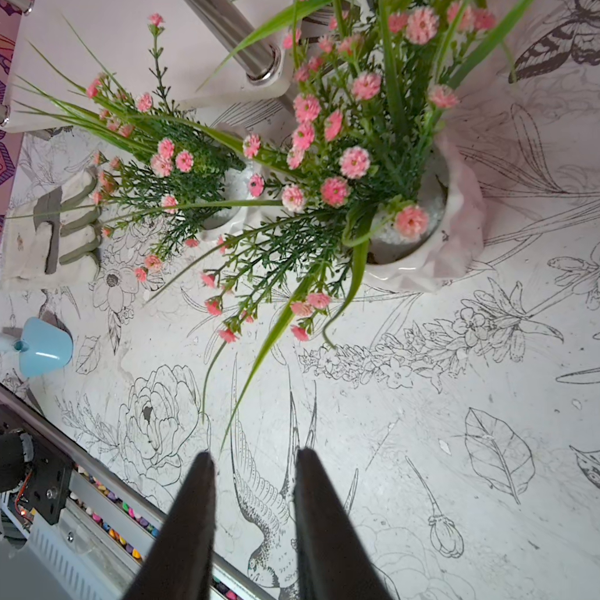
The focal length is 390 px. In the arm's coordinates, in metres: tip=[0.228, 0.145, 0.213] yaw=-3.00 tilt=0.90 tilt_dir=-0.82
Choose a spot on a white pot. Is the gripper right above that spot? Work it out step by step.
White pot: at (439, 261)
Where the gripper would land: (436, 399)
Error right in the image ≈ 0.020 m
Error up in the image ≈ 0.072 m
Image right, in the arm's axes = (cos(yaw), sin(yaw)) = (cos(-3.00), sin(-3.00)) = (-0.990, -0.141)
Image up, in the arm's axes = (-sin(yaw), cos(yaw)) = (0.141, -0.990)
Move = error right × image right + error up × image up = 0.020 × (-0.990, -0.141) + 0.072 × (0.141, -0.990) = (-0.010, -0.074) m
Goal = tip + move = (0.228, 0.145) + (-0.010, -0.074) = (0.218, 0.071) m
Distance to move = √((-0.010)² + (-0.074)²) = 0.075 m
Lined up (within 0.02 m)? 0.075 ≥ 0.02, so no
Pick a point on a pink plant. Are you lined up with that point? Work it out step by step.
Pink plant: at (334, 188)
Where the gripper would land: (436, 399)
Error right in the image ≈ 0.001 m
Error up in the image ≈ 0.086 m
Image right, in the arm's axes = (cos(yaw), sin(yaw)) = (cos(-3.00), sin(-3.00)) = (-0.990, -0.141)
Image up, in the arm's axes = (-sin(yaw), cos(yaw)) = (0.141, -0.990)
Move = error right × image right + error up × image up = 0.001 × (-0.990, -0.141) + 0.086 × (0.141, -0.990) = (0.011, -0.085) m
Goal = tip + move = (0.228, 0.145) + (0.011, -0.085) = (0.239, 0.060) m
Distance to move = √(0.011² + (-0.085)²) = 0.086 m
Lined up (within 0.02 m)? 0.086 ≥ 0.02, so no
